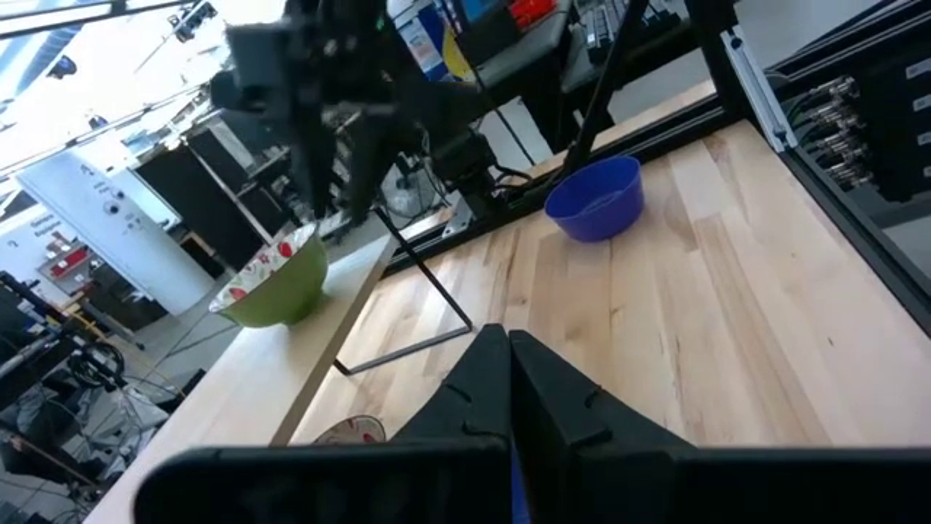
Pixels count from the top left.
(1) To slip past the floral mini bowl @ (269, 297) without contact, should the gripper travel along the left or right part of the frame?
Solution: right
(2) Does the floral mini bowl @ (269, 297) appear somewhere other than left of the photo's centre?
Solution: no
